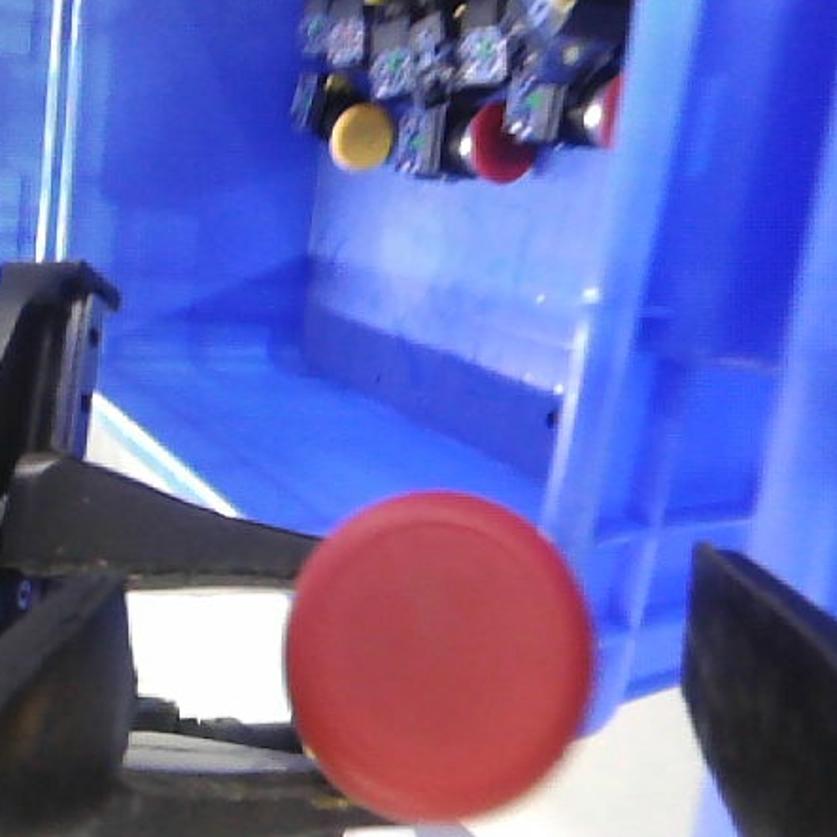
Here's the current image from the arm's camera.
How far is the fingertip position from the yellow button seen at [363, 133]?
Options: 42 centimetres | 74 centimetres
42 centimetres
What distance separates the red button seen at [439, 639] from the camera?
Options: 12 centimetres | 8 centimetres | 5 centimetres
12 centimetres
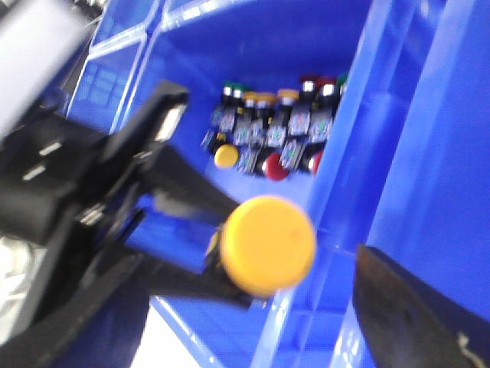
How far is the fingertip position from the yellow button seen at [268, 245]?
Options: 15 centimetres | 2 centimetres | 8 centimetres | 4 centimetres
2 centimetres
